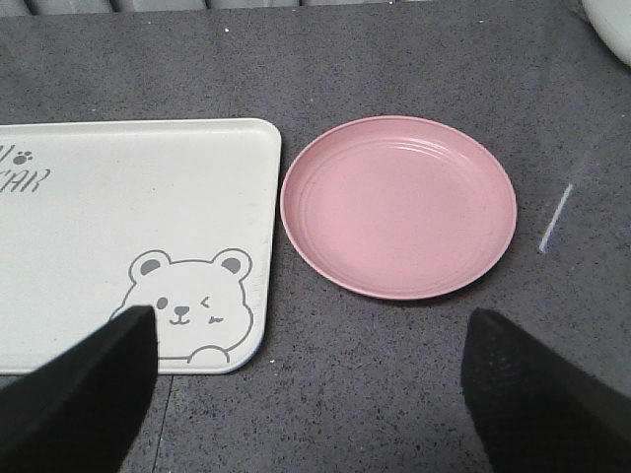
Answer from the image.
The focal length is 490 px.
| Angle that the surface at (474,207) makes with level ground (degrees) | 23 |
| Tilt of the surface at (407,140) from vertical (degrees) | 62 |
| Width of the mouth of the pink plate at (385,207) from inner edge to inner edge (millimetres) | 189 |
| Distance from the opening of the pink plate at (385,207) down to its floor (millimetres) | 22 |
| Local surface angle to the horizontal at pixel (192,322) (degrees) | 0 |
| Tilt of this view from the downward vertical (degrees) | 35 |
